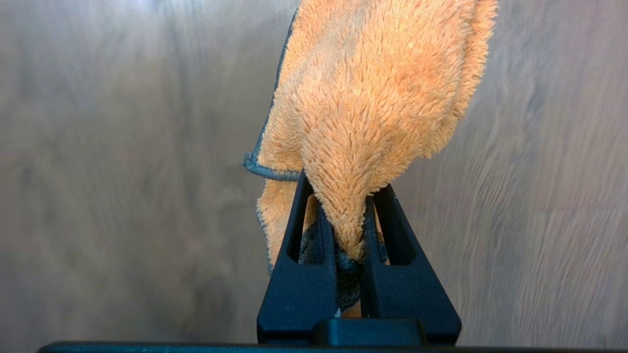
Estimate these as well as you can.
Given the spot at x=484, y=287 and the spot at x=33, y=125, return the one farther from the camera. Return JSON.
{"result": "spot at x=484, y=287"}
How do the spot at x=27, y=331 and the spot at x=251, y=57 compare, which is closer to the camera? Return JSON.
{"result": "spot at x=251, y=57"}
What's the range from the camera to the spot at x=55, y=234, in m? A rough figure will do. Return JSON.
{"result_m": 0.40}
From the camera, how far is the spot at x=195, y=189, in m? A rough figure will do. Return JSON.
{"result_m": 0.38}
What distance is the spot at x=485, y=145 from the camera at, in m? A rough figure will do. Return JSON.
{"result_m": 0.37}
